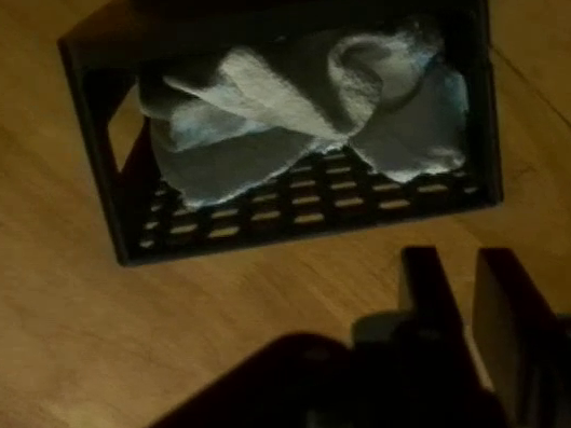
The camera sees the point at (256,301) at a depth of 0.430 metres.
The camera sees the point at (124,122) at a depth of 0.387 metres.
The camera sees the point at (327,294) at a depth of 0.430 metres.
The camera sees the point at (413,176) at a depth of 0.285 metres.
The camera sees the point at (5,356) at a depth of 0.436 metres.
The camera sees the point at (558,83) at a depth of 0.391 metres.
